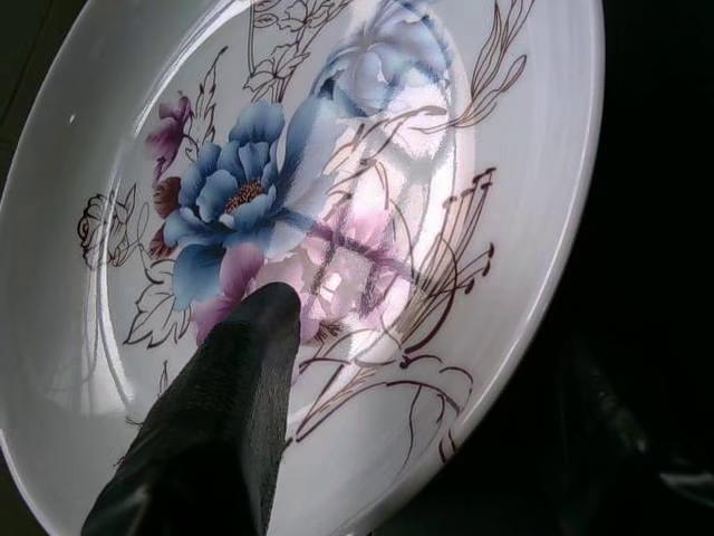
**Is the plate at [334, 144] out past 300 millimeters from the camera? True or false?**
false

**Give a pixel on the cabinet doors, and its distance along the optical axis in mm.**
can't see any cabinet doors

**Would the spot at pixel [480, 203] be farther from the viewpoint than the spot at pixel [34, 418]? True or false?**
false

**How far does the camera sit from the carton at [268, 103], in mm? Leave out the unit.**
not in view

